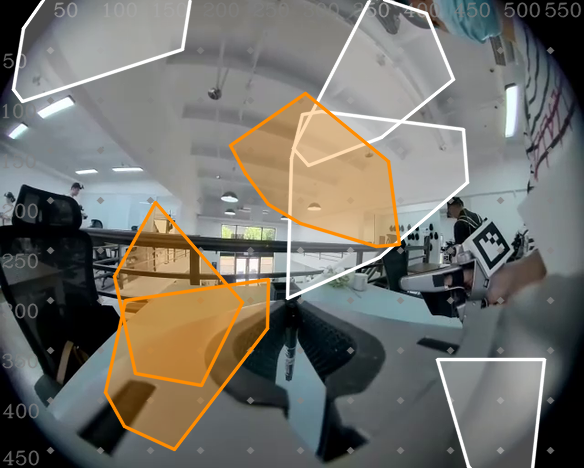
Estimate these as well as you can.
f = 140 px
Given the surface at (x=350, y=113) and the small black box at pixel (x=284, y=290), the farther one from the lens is the surface at (x=350, y=113).
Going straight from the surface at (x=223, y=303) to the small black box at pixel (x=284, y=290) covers 1 ft.
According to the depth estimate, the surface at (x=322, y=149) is 13 ft from the camera.
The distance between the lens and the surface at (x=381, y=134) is 9 ft.
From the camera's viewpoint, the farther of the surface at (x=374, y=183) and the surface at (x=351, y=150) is the surface at (x=374, y=183).
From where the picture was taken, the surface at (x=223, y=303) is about 2 ft away.
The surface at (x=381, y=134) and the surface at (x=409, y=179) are 6 ft apart.
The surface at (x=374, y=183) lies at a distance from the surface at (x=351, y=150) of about 5 ft.
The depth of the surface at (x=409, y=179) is 11 ft.
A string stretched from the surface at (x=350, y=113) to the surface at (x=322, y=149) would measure 5 ft.
